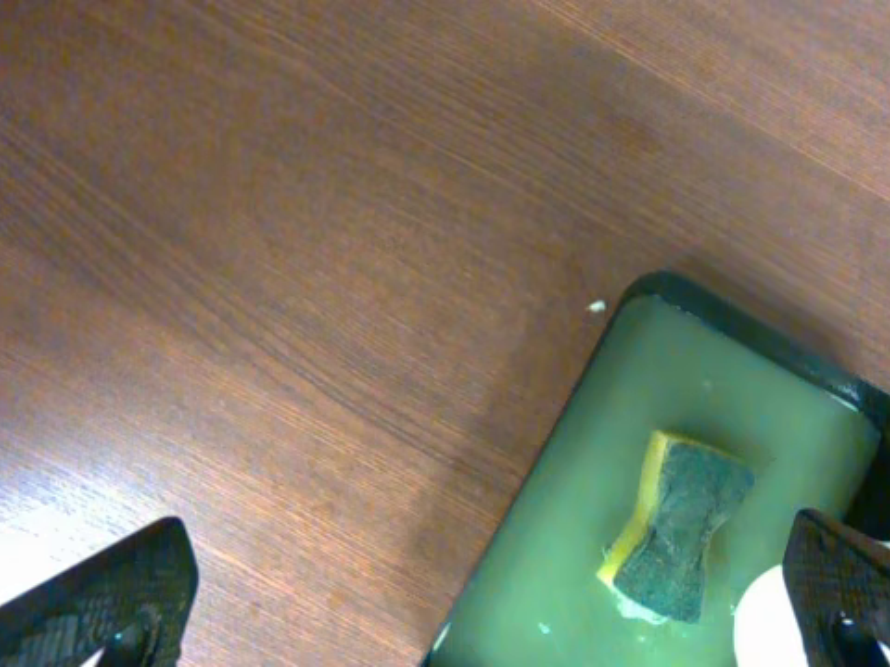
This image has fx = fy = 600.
I need the approach-axis distance from the fingertips to the sponge at pixel [698, 480]. I need it in centimetres. Spell it out. Answer: Nineteen centimetres.
lateral delta fingertips to the sponge at pixel [698, 480]
I need it in centimetres. Spell it out. Answer: Right eleven centimetres.
